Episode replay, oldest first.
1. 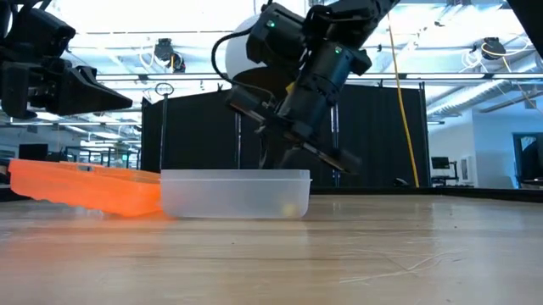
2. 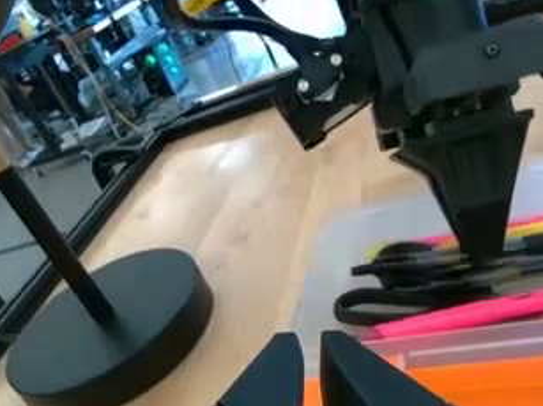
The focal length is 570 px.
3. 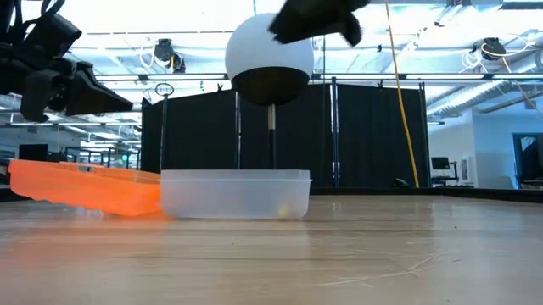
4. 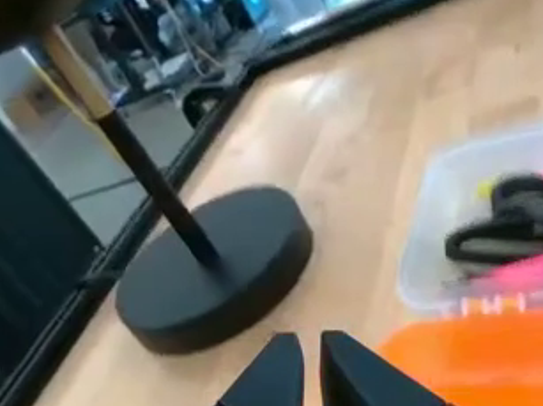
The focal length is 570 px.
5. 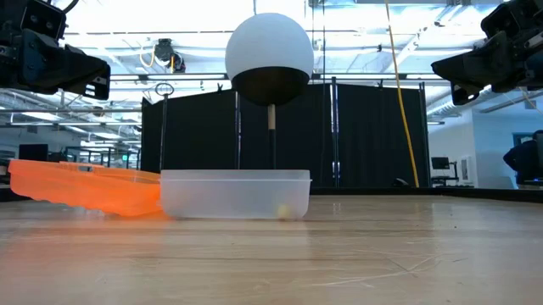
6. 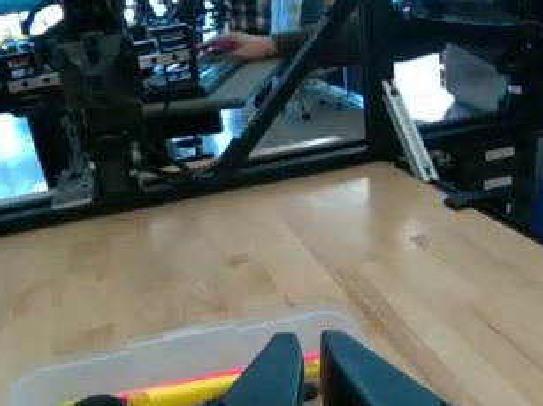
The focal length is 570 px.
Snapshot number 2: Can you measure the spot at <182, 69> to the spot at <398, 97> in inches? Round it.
176 in

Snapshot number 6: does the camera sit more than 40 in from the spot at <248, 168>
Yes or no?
no

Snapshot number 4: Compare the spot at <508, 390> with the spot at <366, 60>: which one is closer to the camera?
the spot at <508, 390>

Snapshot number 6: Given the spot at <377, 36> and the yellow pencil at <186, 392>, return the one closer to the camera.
the yellow pencil at <186, 392>

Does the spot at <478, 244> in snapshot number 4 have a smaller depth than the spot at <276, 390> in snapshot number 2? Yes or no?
no

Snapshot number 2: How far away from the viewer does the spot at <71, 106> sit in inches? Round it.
166 in

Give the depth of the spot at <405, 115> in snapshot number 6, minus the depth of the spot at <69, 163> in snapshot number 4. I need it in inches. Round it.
-134 in

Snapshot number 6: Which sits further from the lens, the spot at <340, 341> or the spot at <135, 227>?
the spot at <135, 227>

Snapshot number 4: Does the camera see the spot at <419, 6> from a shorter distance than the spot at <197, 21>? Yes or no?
yes

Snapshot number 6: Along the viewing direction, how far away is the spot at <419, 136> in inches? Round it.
28 in

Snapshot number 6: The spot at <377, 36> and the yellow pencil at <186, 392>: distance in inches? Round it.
21 in

